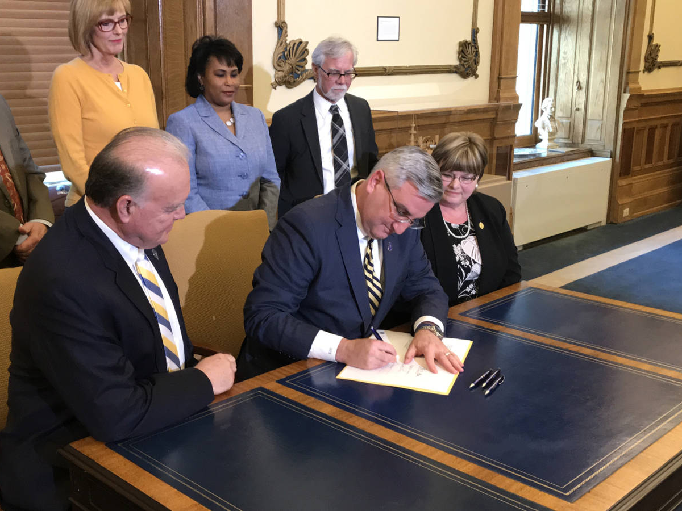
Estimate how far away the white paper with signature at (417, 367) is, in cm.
183.2
